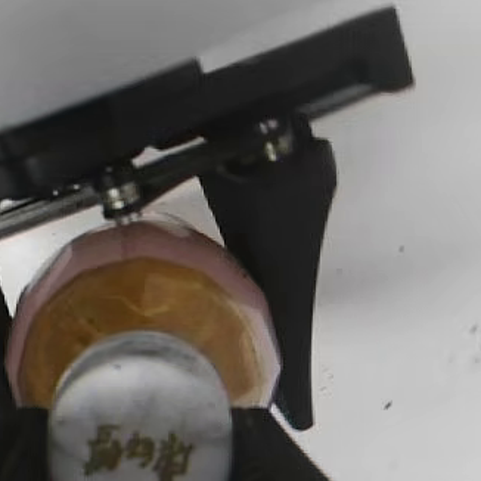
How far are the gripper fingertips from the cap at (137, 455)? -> Around 0.011m
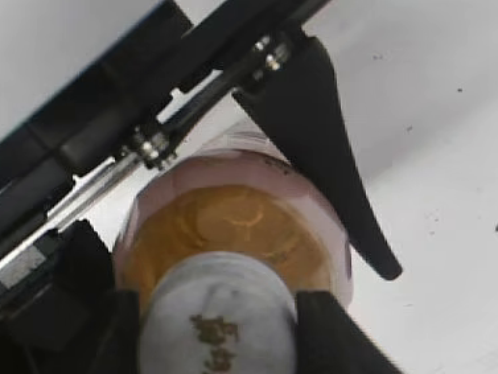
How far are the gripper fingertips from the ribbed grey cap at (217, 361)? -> Around 0.006m
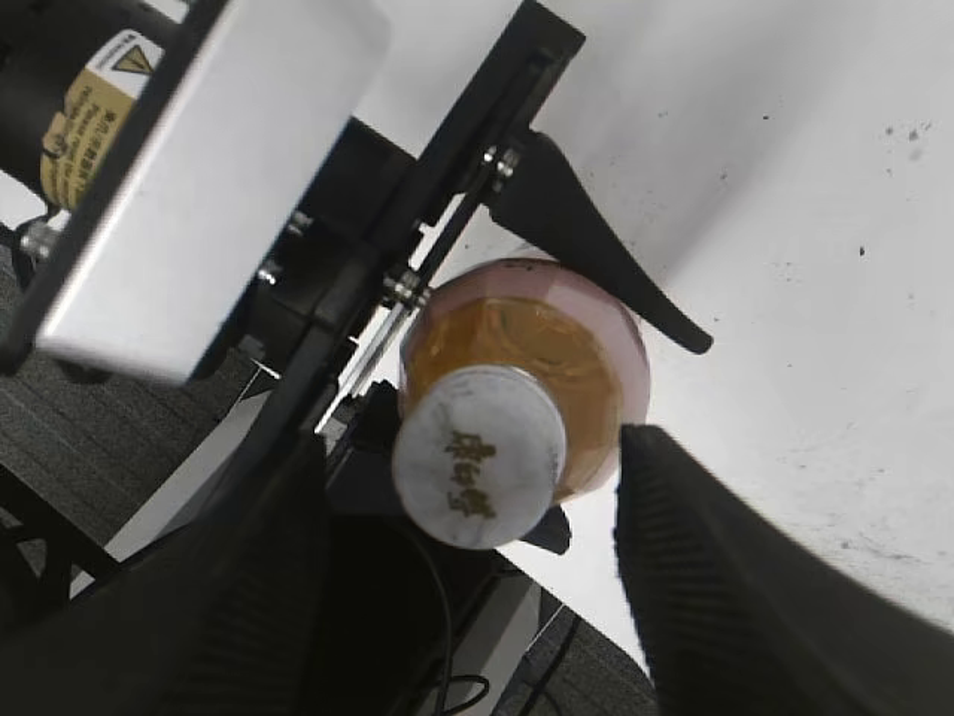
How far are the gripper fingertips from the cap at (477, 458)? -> Around 0.009m
